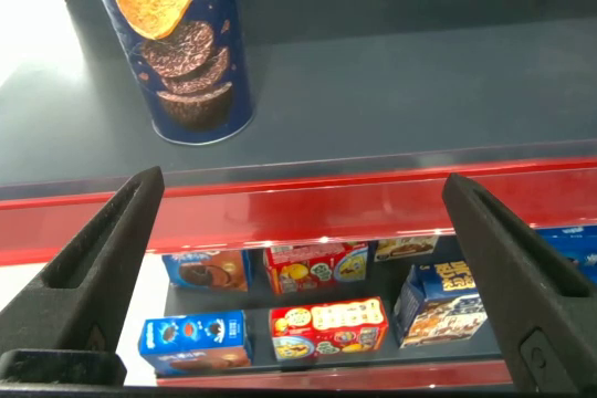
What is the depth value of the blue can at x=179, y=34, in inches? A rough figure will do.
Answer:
7 in.
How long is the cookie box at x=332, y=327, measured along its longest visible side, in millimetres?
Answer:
146 mm.
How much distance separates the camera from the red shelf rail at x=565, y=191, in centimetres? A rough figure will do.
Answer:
20 cm.
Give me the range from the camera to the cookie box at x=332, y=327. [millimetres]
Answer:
452 mm.
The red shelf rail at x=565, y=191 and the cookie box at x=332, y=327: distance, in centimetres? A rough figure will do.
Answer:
31 cm.
